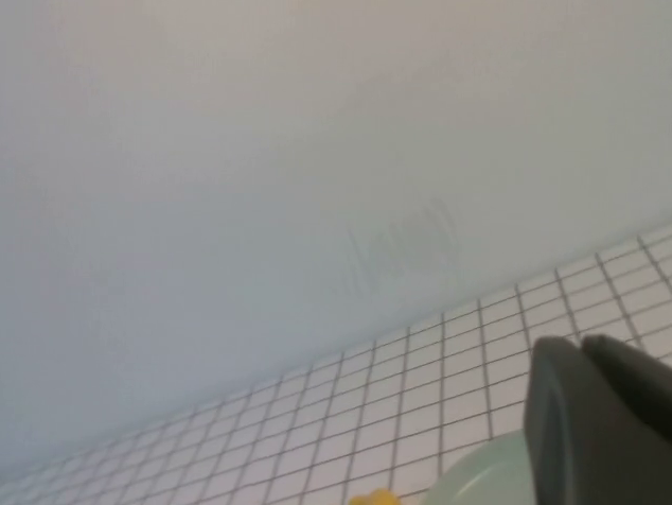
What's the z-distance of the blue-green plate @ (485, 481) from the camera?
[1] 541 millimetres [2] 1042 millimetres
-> 1
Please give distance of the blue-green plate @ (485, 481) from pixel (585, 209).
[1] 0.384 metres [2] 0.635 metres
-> 1
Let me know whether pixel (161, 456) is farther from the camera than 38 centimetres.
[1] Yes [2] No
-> 1
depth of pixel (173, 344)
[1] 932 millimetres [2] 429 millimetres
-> 1
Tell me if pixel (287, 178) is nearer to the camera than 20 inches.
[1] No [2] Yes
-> 1
